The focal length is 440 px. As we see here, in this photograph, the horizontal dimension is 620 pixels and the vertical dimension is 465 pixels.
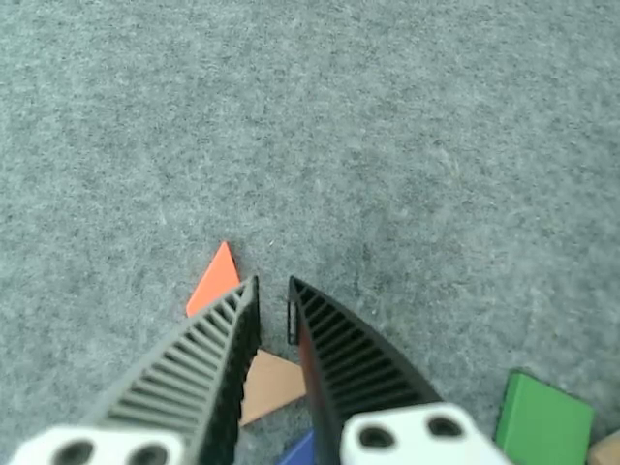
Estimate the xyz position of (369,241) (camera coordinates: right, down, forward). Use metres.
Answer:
(0.030, 0.004, 0.216)

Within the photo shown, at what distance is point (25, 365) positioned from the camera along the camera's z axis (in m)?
0.176

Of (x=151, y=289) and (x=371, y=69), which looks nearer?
(x=151, y=289)

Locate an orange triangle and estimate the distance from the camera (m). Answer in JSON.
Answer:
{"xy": [215, 280], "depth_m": 0.188}

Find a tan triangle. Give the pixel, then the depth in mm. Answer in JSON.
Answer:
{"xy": [273, 383], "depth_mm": 176}

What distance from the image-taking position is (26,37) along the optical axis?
0.780ft

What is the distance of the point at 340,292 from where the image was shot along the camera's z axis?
20.4 cm

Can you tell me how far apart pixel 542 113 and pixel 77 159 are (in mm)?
260

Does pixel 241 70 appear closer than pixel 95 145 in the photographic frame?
No

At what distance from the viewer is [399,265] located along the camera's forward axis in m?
0.213

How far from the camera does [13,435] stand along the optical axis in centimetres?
16.6

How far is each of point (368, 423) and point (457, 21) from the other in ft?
0.926

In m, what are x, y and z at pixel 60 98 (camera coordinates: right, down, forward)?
(-0.127, -0.069, 0.225)

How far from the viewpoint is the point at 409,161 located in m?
0.237

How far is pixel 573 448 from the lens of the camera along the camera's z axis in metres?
0.184

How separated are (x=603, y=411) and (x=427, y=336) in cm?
8.6

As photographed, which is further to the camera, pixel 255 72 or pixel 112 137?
pixel 255 72

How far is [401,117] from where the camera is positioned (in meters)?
0.248

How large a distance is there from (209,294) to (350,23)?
7.47 inches
